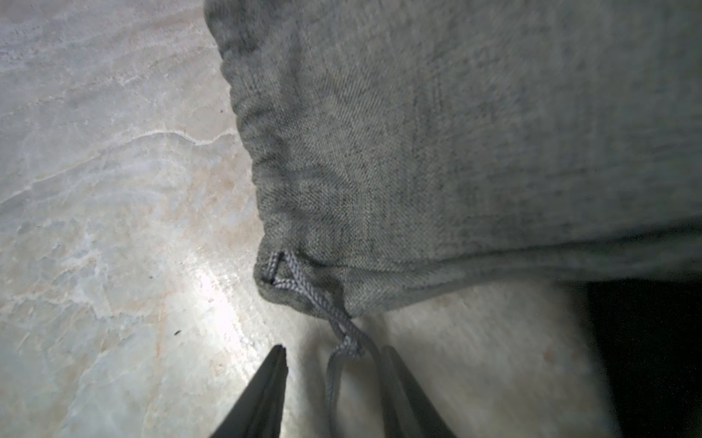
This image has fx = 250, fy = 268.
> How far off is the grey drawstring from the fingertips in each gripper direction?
right by 0.7 cm, up by 0.7 cm and forward by 0.2 cm
